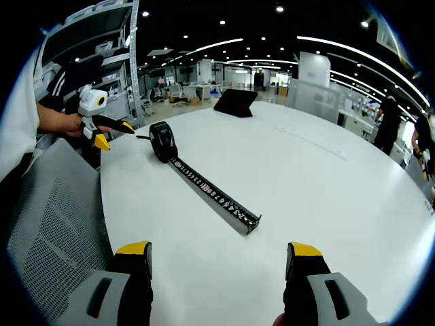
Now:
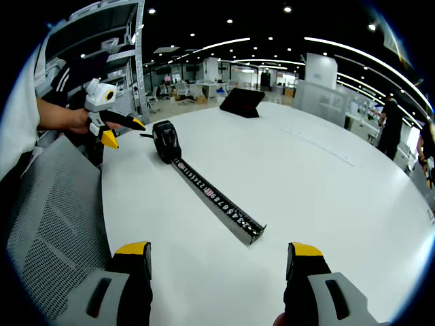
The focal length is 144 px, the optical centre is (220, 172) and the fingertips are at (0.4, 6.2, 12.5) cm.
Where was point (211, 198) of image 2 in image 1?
[208, 193]
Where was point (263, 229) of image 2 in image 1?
[258, 219]
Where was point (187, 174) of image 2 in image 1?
[183, 171]
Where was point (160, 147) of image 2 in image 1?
[156, 147]
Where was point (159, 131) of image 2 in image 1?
[156, 131]
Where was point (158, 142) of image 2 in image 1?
[154, 143]
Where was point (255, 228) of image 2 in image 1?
[250, 219]
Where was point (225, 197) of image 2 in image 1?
[221, 191]
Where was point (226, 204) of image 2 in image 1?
[222, 197]
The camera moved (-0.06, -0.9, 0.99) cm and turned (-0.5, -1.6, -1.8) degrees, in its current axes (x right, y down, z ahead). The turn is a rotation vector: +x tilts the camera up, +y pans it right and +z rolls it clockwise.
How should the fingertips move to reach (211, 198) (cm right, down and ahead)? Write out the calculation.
Match in image 1: (208, 193)
Lens distortion: small
Without the rotation = (208, 193) rotated by (0.5, 1.6, 1.8) degrees = (211, 191)
Disparity in y = 191 − 198 = -7 px, too small to triangulate
Depth ≈ 21.4 cm
Right of the camera ≈ -1.2 cm
Down from the camera ≈ 4.0 cm
From the fingertips = (right, down, depth) − fingertips = (-1.2, 4.0, 21.4) − (0.4, 6.2, 12.5) = (-1.6, -2.2, 8.9) cm
Would the fingertips close on that exact spot? no
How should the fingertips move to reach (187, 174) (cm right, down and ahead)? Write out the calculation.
Match in image 1: (183, 171)
Lens distortion: small
Without the rotation = (183, 171) rotated by (0.5, 1.6, 1.8) degrees = (187, 169)
Disparity in y = 169 − 174 = -5 px, too small to triangulate
Depth ≈ 26.1 cm
Right of the camera = (x − centre x) × depth / focal length = (187 − 220) × 26.1 / 144 = -6.0 cm
Down from the camera = (y − centre y) × depth / focal length = (174 − 172) × 26.1 / 144 = 0.4 cm
From the fingertips = (right, down, depth) − fingertips = (-6.0, 0.4, 26.1) − (0.4, 6.2, 12.5) = (-6.4, -5.8, 13.6) cm
Would the fingertips close on that exact spot? no
